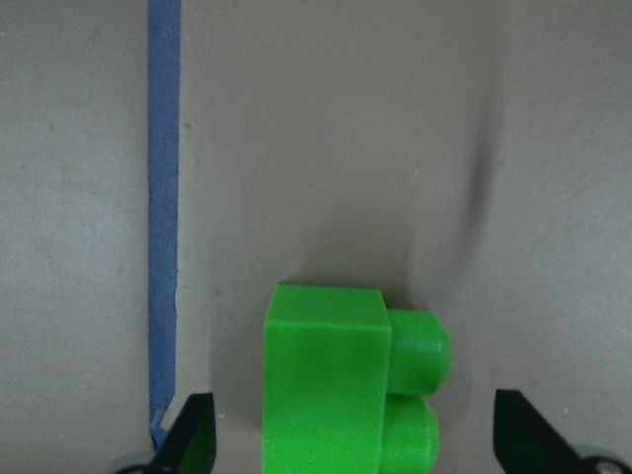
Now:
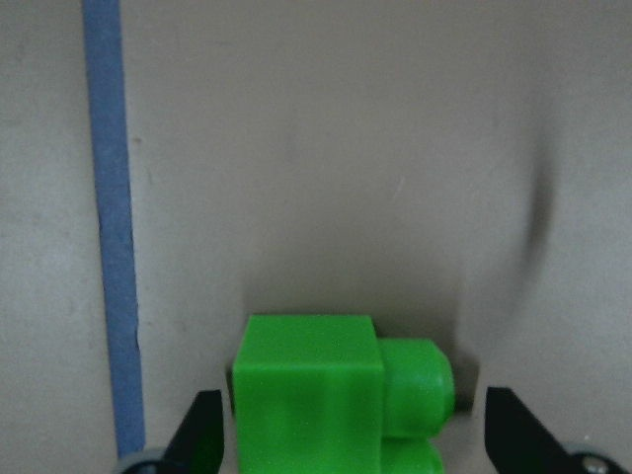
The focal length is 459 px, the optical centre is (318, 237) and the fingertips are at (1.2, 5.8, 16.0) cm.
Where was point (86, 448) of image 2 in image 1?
[122, 396]
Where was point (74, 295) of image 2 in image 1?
[122, 258]
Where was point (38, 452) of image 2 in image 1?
[78, 398]
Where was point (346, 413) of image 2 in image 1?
[357, 367]
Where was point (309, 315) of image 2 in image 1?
[327, 287]
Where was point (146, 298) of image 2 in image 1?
[185, 265]
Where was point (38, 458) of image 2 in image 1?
[78, 403]
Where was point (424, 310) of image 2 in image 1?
[427, 288]
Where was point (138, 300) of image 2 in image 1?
[178, 266]
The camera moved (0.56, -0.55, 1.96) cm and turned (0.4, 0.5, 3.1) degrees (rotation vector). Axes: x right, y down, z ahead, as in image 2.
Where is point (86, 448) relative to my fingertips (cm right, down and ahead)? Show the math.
In image 1: (122, 396)
Lens distortion: small
Corrected for the turn = (122, 396) rotated by (-0.4, -0.5, -3.1) degrees = (126, 411)
Shift in x = 126 - 86 = 40 px
Pixels from centre = 126 - 318 = -192 px
Depth = (focal length * move right - pixels from centre * move ahead) / shift = (459 * 0.56 - (-192) * 1.96) / 40 = (257.04 - (-376.32)) / 40 = 633.36 / 40 = 15.8 cm
Right of the camera = (x - centre x) * depth / focal length = (86 - 318) * 15.8 / 459 = -8.0 cm
Down from the camera = (y - centre y) * depth / focal length = (448 - 237) * 15.8 / 459 = 7.3 cm
Offset = (right, down, depth) - fingertips = (-8.0, 7.3, 15.8) - (1.2, 5.8, 16.0) = (-9.2, 1.5, -0.2) cm
Between the fingers? no
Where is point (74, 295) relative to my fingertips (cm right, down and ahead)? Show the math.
In image 1: (122, 258)
Lens distortion: small
Corrected for the turn = (122, 258) rotated by (-0.4, -0.5, -3.1) degrees = (119, 272)
Shift in x = 119 - 74 = 45 px
Pixels from centre = 119 - 318 = -199 px
Depth = (focal length * move right - pixels from centre * move ahead) / shift = (459 * 0.56 - (-199) * 1.96) / 45 = (257.04 - (-390.04)) / 45 = 647.08 / 45 = 14.4 cm
Right of the camera = (x - centre x) * depth / focal length = (74 - 318) * 14.4 / 459 = -7.7 cm
Down from the camera = (y - centre y) * depth / focal length = (295 - 237) * 14.4 / 459 = 1.8 cm
Offset = (right, down, depth) - fingertips = (-7.7, 1.8, 14.4) - (1.2, 5.8, 16.0) = (-8.9, -4.0, -1.6) cm
Between the fingers? no
